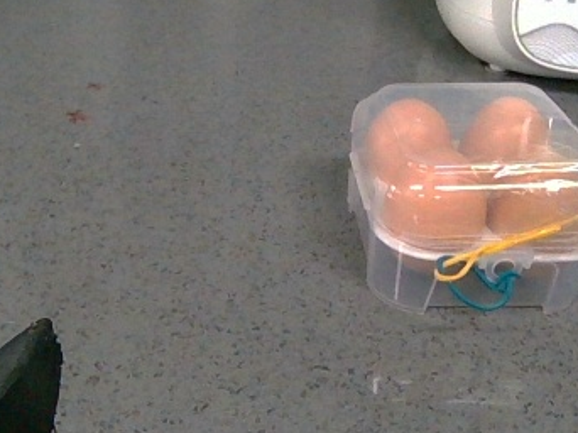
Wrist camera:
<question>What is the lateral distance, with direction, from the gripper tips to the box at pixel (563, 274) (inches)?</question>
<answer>right 4.3</answer>
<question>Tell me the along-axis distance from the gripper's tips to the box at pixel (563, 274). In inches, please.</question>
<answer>5.7</answer>
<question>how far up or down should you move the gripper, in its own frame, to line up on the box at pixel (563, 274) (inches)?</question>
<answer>down 3.6</answer>
